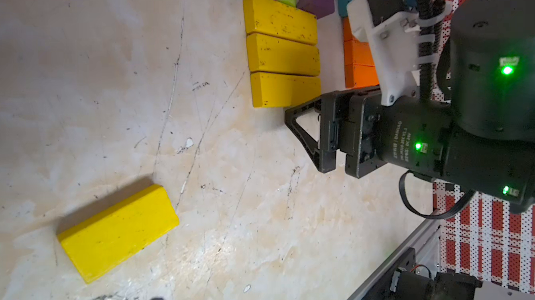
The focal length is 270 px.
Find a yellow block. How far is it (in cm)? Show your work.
Location: (103, 240)
Edges: (108, 208), (132, 254)
Apparent size = √((132 - 108)² + (254 - 208)²) = 52 px
Actual size ≈ 3.2 cm
Distance from the camera = focal length × actual size / apparent size = 270 × 3.2 / 52 = 16.6 cm
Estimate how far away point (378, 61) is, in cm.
21.7
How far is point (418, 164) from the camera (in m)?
0.207
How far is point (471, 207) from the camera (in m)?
0.668
